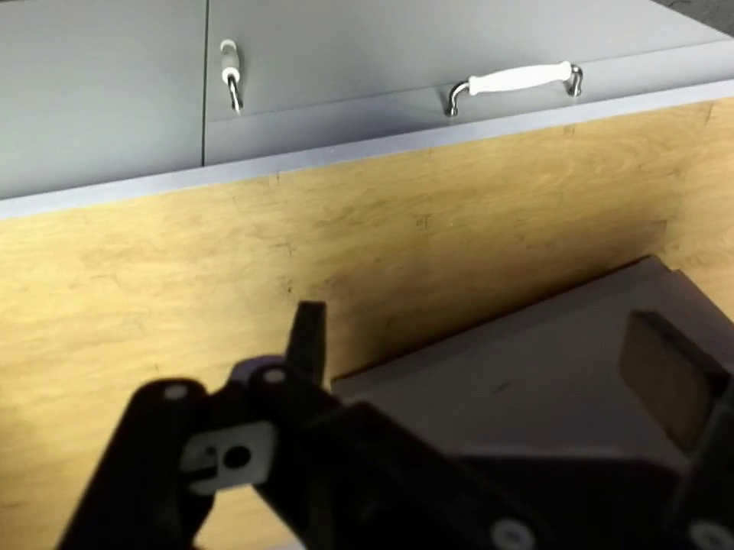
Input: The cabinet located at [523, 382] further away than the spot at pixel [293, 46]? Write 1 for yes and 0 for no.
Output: 0
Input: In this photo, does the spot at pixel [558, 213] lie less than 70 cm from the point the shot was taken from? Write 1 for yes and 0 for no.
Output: 1
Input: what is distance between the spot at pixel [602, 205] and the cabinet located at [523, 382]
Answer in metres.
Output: 0.177 m.
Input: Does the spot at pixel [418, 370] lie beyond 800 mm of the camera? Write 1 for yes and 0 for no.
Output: 0
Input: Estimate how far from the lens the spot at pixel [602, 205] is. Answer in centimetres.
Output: 51.5 cm.
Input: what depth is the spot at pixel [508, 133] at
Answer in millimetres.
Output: 446 mm.
